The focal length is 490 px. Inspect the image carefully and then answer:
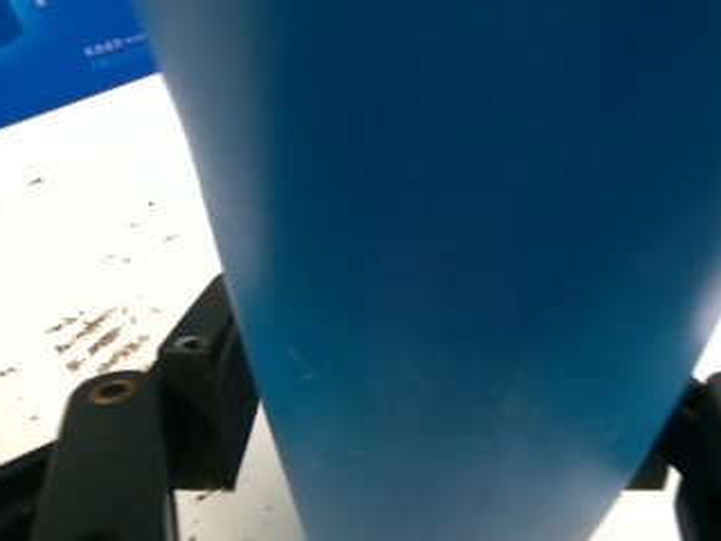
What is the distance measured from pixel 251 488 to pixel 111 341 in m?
0.085

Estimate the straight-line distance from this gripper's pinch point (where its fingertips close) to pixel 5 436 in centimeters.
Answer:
14.7

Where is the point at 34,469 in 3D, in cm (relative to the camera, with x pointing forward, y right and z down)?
(6.6, -4.4, 2.7)

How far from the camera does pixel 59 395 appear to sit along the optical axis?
6.86 inches

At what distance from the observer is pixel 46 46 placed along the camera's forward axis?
30.6cm

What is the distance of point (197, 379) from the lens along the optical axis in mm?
73

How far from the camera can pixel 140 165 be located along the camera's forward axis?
0.907 feet

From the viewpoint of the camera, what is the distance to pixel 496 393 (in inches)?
1.99

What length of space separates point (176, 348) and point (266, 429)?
0.100 metres

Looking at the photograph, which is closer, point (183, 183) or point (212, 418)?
point (212, 418)

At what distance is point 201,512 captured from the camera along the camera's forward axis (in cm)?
14.5

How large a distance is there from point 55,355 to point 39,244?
2.90 inches

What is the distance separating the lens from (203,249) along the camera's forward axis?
22.7 cm

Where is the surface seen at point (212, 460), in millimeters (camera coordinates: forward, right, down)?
(76, -23, 30)

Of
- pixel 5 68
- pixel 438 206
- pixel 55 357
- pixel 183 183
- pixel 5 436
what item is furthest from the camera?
pixel 5 68

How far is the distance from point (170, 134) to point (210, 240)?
0.110 meters

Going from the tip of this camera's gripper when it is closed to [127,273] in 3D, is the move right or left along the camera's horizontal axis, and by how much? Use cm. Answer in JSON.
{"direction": "left", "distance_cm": 11.1}

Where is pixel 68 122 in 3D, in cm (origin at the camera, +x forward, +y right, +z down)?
(31.6, -19.1, -9.7)

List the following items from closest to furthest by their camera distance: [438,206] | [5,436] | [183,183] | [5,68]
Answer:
[438,206] < [5,436] < [183,183] < [5,68]

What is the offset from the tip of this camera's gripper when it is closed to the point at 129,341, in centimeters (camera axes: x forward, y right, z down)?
(7.8, -9.8, 2.1)

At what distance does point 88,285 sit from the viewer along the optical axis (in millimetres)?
212

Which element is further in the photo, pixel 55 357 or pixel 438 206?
pixel 55 357

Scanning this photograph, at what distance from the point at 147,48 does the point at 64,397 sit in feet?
0.911

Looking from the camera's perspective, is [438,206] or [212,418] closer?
[438,206]

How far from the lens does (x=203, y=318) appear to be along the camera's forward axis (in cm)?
8.2

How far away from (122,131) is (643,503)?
322 millimetres

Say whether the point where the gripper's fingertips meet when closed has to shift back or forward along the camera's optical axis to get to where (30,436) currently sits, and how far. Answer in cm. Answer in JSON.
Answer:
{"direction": "forward", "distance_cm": 5.1}
